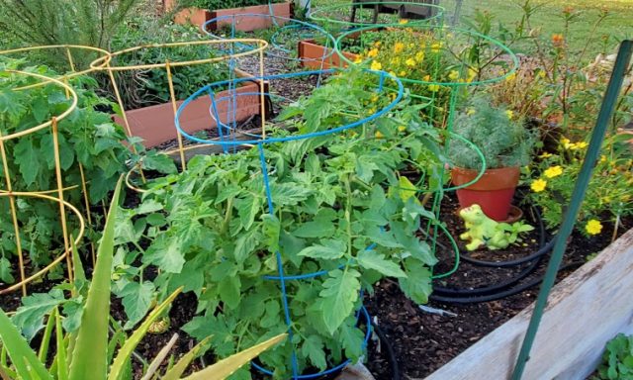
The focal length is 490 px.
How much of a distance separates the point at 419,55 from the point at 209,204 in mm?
2081

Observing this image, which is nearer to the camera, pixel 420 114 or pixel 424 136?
pixel 424 136

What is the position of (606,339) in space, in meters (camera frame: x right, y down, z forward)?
(1.19, 0.61, 2.00)

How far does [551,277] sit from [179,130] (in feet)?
3.47

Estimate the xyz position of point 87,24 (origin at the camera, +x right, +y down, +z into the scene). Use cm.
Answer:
(-136, -98, 290)

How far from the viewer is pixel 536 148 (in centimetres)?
278

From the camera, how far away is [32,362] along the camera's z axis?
0.96 metres

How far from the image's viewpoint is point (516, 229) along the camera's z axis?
7.59 ft

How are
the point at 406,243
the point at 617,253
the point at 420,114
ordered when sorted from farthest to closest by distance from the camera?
the point at 420,114, the point at 617,253, the point at 406,243

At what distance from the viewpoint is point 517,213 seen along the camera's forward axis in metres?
2.56

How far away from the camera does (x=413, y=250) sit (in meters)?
1.35

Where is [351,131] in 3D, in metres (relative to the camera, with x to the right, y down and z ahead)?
(0.12, -0.20, 1.66)

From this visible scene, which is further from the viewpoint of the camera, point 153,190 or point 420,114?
point 420,114

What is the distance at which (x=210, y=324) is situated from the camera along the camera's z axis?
1399mm

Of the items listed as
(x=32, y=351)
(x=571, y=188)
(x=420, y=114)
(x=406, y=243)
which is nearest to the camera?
(x=32, y=351)

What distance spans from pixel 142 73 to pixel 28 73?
74.9 inches

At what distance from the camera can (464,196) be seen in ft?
8.12

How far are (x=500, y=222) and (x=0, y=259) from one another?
225 cm

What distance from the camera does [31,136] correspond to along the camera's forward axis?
70.6 inches

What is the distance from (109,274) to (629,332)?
7.19 ft

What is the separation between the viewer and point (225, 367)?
3.21 ft

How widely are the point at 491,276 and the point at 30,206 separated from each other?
1969 mm

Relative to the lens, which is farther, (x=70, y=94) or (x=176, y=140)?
(x=176, y=140)
